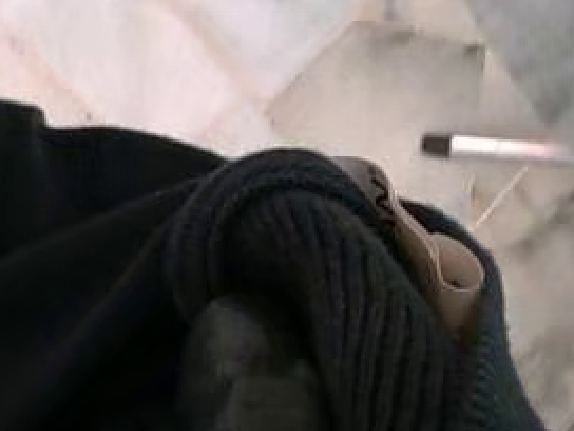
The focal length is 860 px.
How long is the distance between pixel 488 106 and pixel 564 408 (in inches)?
16.40

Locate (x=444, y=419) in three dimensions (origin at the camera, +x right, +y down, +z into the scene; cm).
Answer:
(1.2, 1.5, 6.5)

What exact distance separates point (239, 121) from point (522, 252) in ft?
1.433

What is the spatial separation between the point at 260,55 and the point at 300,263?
0.830m

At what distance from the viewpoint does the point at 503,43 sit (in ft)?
3.552

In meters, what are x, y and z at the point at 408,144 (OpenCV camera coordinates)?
(0.136, -0.080, 1.007)

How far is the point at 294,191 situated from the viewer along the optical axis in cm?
9.1

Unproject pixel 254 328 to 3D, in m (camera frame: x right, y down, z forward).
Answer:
(-0.003, 0.010, 0.079)

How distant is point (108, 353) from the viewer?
0.113 m

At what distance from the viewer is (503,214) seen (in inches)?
43.10

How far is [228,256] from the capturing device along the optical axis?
8.9 cm

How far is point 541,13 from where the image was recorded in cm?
111.8

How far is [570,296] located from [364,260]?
3.789ft

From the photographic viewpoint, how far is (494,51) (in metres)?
1.075

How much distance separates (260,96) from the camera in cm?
89.6

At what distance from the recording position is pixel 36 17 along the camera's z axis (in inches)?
29.88
